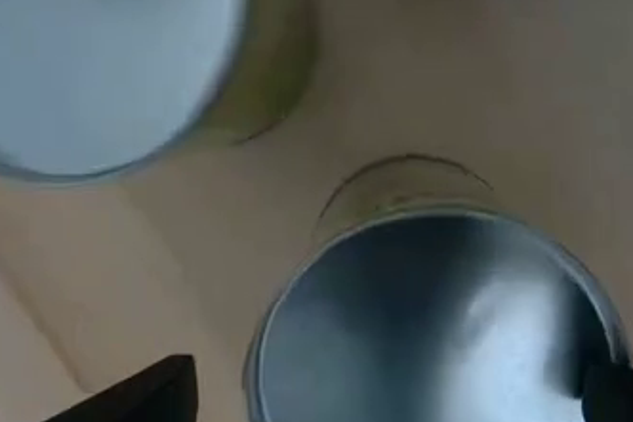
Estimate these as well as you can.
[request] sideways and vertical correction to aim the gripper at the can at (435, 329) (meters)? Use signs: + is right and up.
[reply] (+0.006, +0.010)
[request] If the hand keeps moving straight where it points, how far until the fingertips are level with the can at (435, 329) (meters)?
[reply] 0.006
